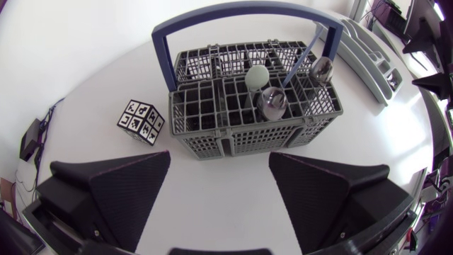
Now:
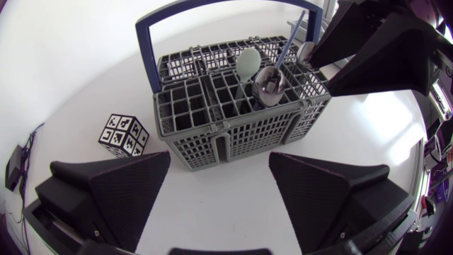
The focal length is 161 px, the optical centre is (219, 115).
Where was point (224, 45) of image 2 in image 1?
[242, 46]
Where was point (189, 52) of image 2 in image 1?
[207, 50]
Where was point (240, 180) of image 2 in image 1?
[241, 175]
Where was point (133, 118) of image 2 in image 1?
[150, 106]
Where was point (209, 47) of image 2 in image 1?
[227, 47]
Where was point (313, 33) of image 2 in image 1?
[331, 47]
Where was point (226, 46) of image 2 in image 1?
[244, 47]
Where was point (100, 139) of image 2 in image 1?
[119, 122]
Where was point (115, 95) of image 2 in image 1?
[135, 78]
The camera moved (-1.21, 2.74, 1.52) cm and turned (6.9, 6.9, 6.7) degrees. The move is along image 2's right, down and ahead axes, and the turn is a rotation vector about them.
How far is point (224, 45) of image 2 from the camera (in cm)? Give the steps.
Same point in image 1: (242, 46)
Lens distortion: too large to triangulate
Depth by eye ≈ 23.4 cm
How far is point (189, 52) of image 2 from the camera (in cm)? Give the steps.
Same point in image 1: (207, 50)
Lens distortion: too large to triangulate
Depth by eye ≈ 22.8 cm
